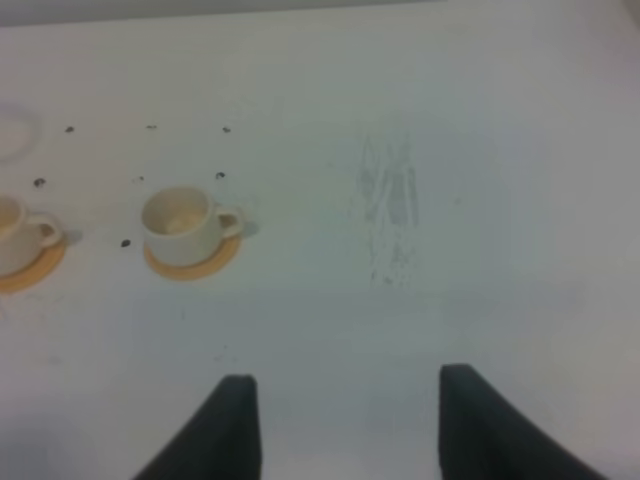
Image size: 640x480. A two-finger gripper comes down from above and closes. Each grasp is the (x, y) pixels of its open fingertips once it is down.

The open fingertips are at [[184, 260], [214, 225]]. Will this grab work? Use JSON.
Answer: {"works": false, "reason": "too_narrow"}

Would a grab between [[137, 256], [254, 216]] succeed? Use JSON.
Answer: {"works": true}

